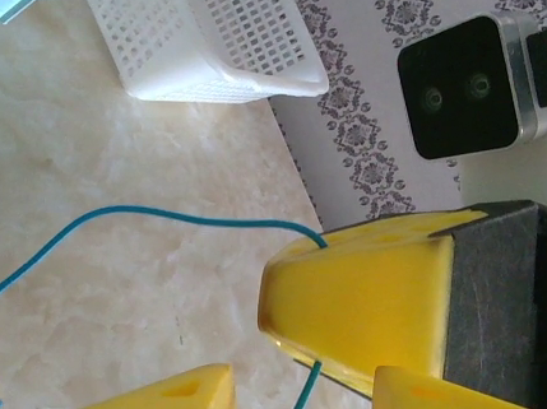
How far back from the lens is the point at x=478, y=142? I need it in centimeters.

around 15.7 centimeters

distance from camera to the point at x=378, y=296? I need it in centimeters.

around 10.1 centimeters

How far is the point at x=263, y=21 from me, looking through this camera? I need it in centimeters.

around 58.5 centimeters

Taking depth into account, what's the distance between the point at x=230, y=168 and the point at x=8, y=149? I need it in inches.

around 9.5 inches

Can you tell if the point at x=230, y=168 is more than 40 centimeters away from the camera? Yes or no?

yes

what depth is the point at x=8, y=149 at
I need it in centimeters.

around 31.5 centimeters

